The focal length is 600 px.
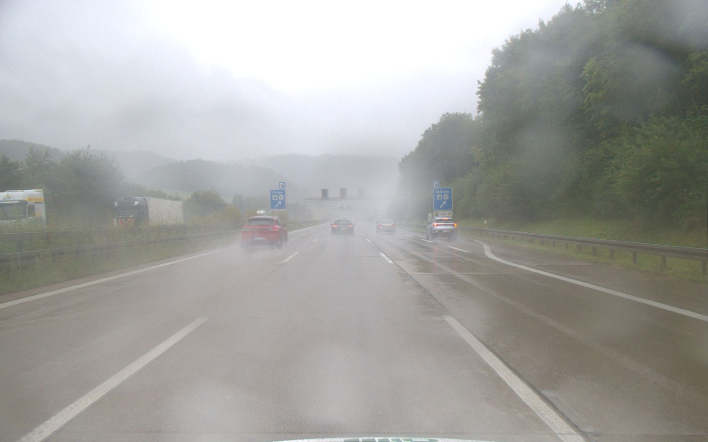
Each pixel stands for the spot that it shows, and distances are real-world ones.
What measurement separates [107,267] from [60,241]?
70.1 inches

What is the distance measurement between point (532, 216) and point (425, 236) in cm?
3043

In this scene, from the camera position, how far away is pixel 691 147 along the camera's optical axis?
25928 mm

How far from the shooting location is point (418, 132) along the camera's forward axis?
253 ft

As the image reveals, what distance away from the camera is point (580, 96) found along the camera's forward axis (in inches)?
1890

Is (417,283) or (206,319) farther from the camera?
(417,283)

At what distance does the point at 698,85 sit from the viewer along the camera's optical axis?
3347 cm

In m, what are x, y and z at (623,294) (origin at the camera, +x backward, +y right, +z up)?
(-11.85, 5.24, -1.47)

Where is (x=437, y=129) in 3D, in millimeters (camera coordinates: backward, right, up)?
(-76858, 9969, 10795)

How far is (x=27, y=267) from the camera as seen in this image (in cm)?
1355

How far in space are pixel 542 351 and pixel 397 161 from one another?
71.0m

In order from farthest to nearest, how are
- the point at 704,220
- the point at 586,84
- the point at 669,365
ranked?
1. the point at 586,84
2. the point at 704,220
3. the point at 669,365

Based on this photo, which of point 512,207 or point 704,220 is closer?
point 704,220

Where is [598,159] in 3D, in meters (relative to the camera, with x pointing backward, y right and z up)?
(-35.80, 14.36, 3.31)

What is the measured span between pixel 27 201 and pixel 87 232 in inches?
1038

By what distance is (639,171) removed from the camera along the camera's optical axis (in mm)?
26088

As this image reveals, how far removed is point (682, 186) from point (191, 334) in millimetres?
24938

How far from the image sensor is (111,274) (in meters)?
15.4

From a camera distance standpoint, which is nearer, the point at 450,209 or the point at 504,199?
the point at 504,199

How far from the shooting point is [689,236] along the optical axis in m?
24.4

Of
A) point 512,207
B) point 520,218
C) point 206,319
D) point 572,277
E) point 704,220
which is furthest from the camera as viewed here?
point 520,218

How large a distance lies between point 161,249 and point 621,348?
18444 mm

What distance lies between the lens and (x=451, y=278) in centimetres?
7721
